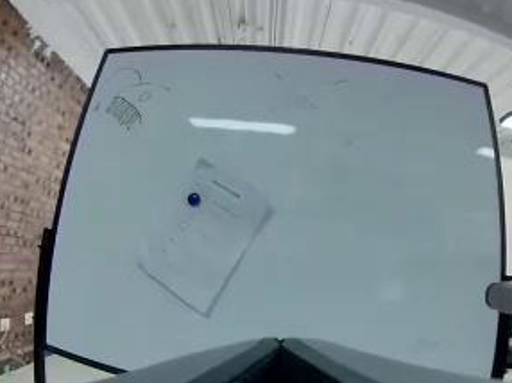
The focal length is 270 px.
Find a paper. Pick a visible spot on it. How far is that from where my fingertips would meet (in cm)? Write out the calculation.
Where the fingertips would meet: pixel (284, 321), depth ≈ 11.0 cm
Paper: pixel (204, 235), depth ≈ 59.0 cm
Ahead = object depth − fingertip depth = 59.0 − 11.0 = 48.0 cm
Right of the fingertips ≈ -14.4 cm
Down from the fingertips ≈ 3.1 cm
Straight-line distance = √(ahead² + right² + down²) = √(48.0² + (-14.4)² + 3.1²) = 50.2 cm
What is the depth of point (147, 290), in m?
0.574
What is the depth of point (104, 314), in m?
0.569
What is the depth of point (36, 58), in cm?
152.7
